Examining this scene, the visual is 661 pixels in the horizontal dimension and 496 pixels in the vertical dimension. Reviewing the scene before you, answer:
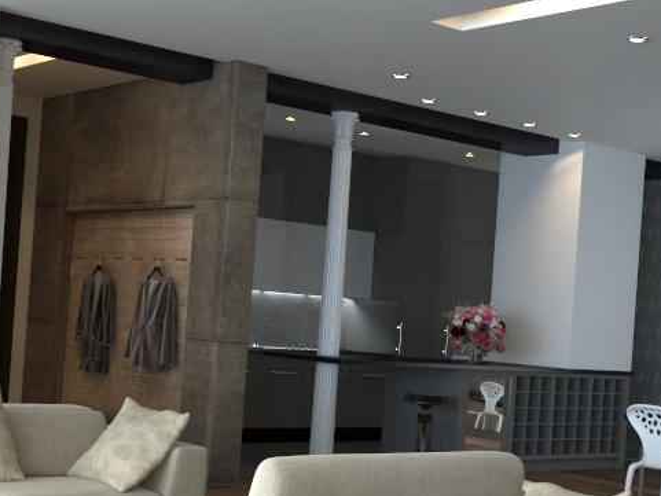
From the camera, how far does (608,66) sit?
8.00 metres

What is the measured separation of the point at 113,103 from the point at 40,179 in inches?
51.6

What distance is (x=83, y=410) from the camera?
617 cm

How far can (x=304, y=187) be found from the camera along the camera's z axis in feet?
40.8

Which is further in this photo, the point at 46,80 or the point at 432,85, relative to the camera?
the point at 46,80

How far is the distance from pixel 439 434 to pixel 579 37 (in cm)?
412

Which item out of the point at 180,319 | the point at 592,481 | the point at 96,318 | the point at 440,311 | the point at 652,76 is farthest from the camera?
the point at 440,311

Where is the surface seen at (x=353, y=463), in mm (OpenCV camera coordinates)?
(51, 472, 2649)

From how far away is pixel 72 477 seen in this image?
579 centimetres

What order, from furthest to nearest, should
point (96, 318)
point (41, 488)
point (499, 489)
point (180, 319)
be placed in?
point (96, 318)
point (180, 319)
point (41, 488)
point (499, 489)

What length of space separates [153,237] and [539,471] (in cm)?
411

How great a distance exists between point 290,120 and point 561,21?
4.39 metres

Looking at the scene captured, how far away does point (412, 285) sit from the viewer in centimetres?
1285

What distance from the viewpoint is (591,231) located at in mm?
11163

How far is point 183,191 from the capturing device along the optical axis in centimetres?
896

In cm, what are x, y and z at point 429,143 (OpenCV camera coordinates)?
(96, -101, 1190)

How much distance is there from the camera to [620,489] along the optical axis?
999 centimetres

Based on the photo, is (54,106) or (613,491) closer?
(613,491)

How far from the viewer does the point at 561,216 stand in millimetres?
11198

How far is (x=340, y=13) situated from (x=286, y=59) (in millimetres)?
1425

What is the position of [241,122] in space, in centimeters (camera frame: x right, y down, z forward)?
(-63, -88, 860)

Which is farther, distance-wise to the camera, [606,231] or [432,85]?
[606,231]

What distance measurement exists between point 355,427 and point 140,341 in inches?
149
